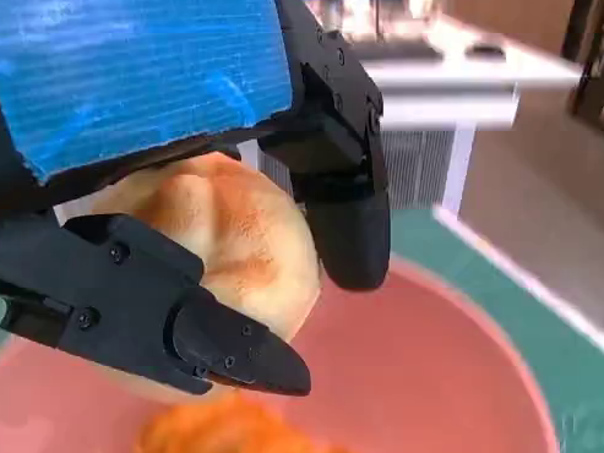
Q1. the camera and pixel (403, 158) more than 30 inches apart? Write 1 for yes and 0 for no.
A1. 1

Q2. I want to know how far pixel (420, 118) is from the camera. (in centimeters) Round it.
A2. about 85 centimeters

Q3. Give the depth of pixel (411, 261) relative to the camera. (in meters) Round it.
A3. about 0.41 meters

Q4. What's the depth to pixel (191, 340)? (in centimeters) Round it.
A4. about 9 centimeters

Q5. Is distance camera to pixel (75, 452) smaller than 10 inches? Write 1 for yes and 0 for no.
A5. 1

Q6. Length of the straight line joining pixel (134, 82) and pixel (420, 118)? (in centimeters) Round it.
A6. about 83 centimeters

